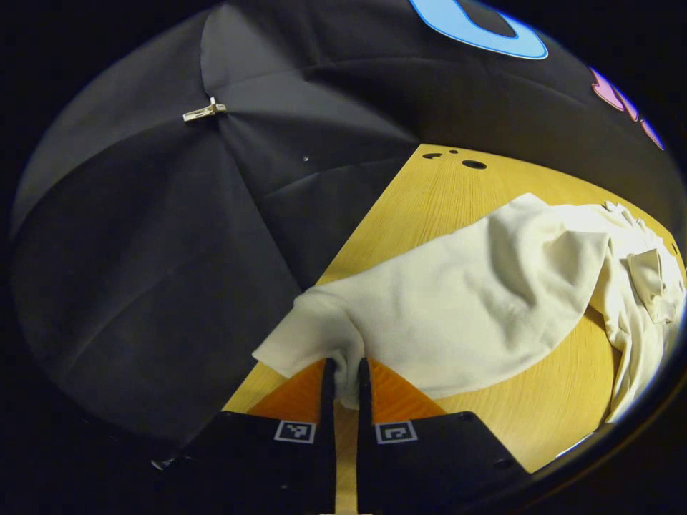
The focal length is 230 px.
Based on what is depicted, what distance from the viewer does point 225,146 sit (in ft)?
1.350

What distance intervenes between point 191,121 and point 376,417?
0.575m

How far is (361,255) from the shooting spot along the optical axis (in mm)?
247

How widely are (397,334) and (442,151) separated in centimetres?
53.8

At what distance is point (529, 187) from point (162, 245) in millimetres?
737

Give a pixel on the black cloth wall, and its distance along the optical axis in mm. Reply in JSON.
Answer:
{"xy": [177, 249], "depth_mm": 387}

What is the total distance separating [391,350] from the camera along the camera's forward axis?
0.148 meters

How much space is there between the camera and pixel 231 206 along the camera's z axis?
462 millimetres

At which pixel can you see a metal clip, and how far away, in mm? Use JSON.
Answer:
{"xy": [204, 111], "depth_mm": 324}

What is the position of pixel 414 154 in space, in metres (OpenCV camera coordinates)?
(0.171, -0.287, 0.487)

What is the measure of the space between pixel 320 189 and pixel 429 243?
410 millimetres

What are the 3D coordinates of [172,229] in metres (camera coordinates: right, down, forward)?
(-0.348, -0.066, 0.371)

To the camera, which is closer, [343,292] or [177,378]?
[343,292]

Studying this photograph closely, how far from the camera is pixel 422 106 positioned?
41.2cm

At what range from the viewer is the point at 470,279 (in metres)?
0.180

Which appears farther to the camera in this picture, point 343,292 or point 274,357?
point 343,292

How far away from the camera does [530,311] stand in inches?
5.22

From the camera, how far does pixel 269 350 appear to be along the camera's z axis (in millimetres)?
152

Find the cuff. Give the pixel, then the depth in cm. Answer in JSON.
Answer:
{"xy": [313, 337], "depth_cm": 15.3}

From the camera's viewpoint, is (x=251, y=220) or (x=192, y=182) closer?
(x=192, y=182)
